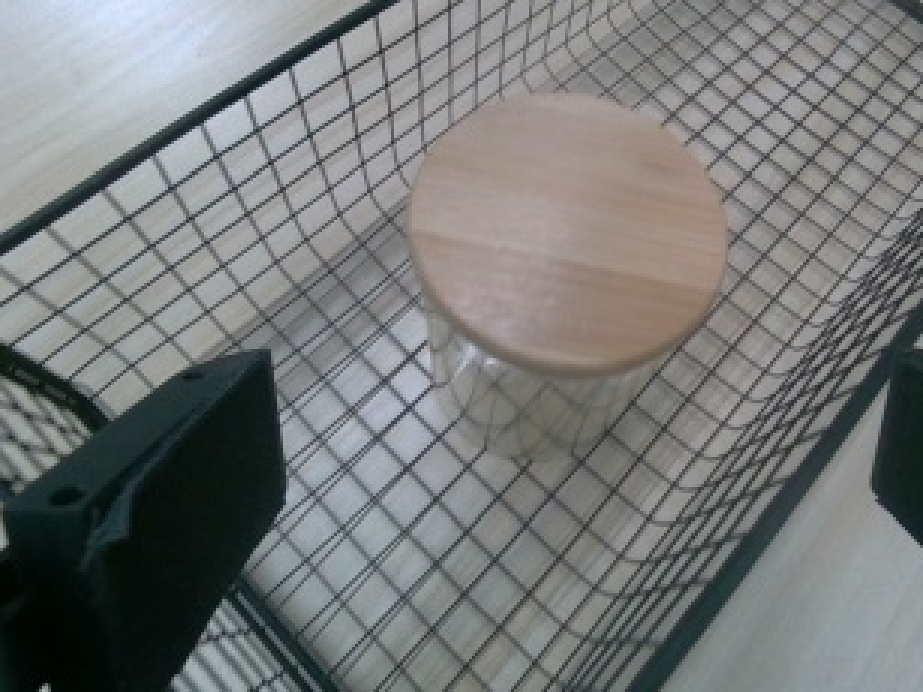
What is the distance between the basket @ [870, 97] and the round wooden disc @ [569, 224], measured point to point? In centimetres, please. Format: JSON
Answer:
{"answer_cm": 21.4}
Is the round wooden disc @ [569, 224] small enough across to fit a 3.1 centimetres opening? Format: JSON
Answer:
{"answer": false}
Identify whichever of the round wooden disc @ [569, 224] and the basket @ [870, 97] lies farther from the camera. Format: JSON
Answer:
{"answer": "basket"}
